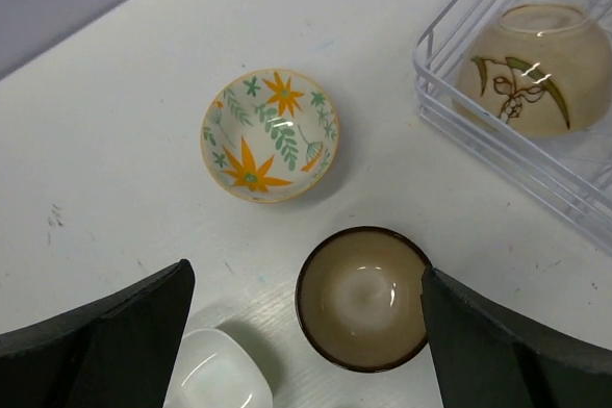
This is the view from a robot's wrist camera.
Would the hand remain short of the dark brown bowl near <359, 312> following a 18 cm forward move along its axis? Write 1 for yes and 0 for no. 0
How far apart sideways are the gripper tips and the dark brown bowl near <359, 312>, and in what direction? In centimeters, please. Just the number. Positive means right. 3.8
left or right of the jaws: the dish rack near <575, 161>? right
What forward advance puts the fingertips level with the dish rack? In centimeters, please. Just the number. 21.1
